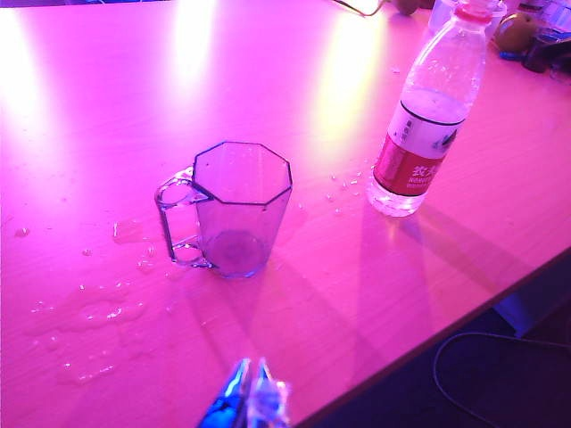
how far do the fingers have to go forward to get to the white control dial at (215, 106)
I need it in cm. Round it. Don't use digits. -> not found
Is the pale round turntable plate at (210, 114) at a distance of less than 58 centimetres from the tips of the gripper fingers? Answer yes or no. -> not in view
